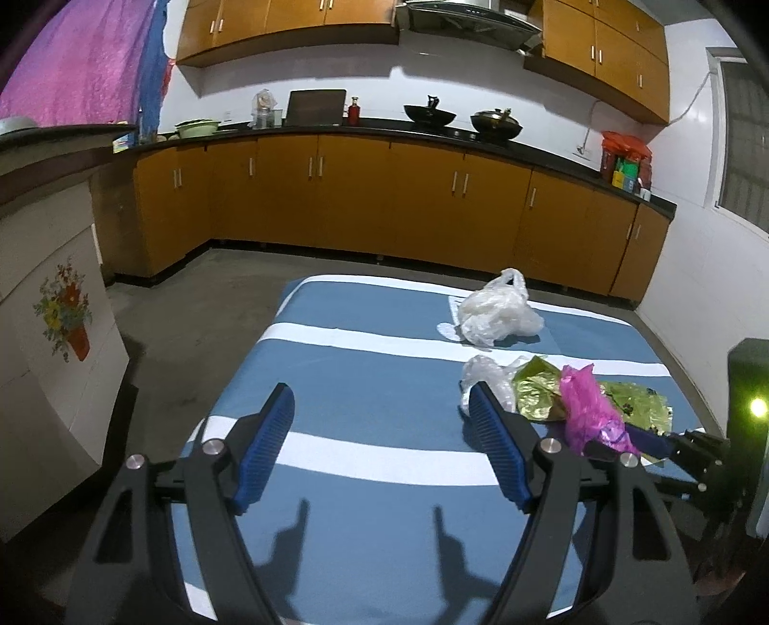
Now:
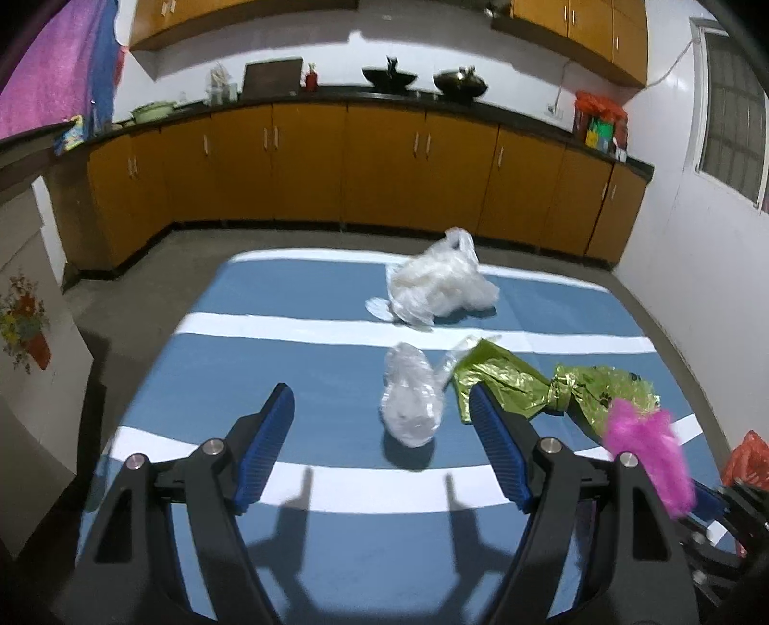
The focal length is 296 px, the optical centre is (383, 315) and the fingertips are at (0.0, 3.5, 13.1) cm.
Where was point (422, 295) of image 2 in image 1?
[486, 321]
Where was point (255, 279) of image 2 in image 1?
[334, 298]
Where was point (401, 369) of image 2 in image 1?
[478, 376]
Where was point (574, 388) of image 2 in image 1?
[603, 397]
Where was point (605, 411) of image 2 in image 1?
[628, 419]
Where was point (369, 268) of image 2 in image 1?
[434, 297]
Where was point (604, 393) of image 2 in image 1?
[626, 403]
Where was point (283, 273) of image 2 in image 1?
[358, 294]
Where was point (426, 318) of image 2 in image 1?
[488, 340]
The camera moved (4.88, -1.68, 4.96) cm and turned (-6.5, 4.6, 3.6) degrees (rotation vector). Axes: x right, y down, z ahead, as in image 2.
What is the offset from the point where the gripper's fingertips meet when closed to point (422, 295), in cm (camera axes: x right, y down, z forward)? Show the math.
In image 1: (486, 321)
Lens distortion: too large to triangulate
Depth by eye ~ 25.2 cm
Right of the camera = (x - centre x) * depth / focal length = (422 - 383) * 25.2 / 296 = 3.3 cm
Down from the camera = (y - centre y) * depth / focal length = (295 - 315) * 25.2 / 296 = -1.7 cm
From the fingertips = (right, down, depth) - fingertips = (3.3, -1.7, 25.2) - (0.0, 3.5, 13.1) = (3.3, -5.2, 12.1) cm
Would closing now pinch that exact spot? no
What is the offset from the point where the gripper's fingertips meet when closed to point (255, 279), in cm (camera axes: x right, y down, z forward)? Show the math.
In image 1: (334, 298)
Lens distortion: too large to triangulate
Depth by eye ~ 30.0 cm
Right of the camera ~ -13.9 cm
Down from the camera ~ -3.9 cm
From the fingertips = (right, down, depth) - fingertips = (-13.9, -3.9, 30.0) - (0.0, 3.5, 13.1) = (-13.9, -7.4, 16.9) cm
Would closing now pinch that exact spot? no
